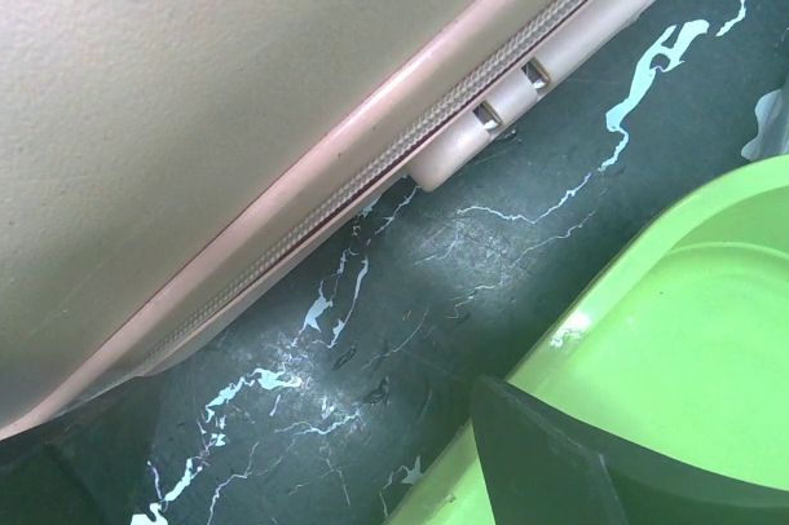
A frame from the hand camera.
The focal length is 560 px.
direction to move the suitcase shell at 30,168 to reach the tray at 715,336, left or right: right
the depth move for the suitcase shell at 30,168 to reach the tray at 715,336, relative to the camera, is farther
